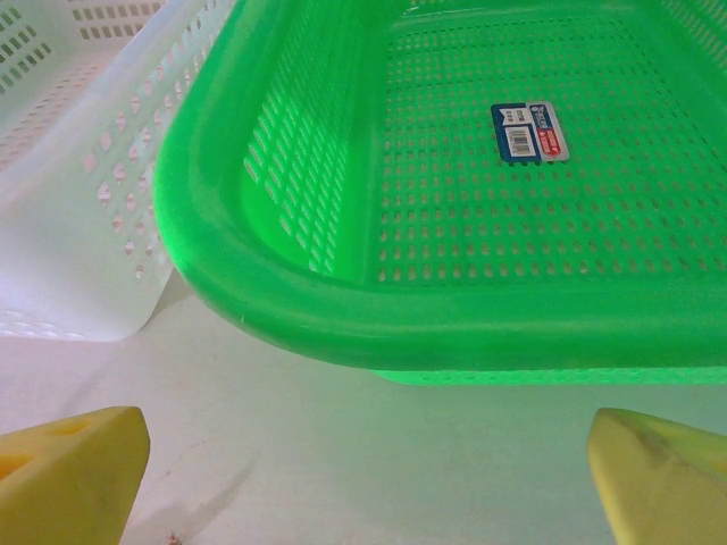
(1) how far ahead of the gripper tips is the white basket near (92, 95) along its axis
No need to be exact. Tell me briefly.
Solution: The white basket near (92, 95) is 6 cm ahead.
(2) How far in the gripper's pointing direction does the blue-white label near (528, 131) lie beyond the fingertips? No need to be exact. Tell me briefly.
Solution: Close to 19 cm.
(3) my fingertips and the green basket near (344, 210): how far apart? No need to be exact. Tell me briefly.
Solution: Roughly 14 cm.
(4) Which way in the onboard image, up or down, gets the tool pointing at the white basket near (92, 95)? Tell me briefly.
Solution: Nudge it up.
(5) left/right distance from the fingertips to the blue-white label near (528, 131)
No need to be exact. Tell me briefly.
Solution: It's 9 cm to the right.
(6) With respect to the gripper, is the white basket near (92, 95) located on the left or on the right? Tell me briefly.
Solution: The answer is left.
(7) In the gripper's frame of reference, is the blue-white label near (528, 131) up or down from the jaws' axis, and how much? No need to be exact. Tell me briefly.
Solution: Approximately 3 cm up.
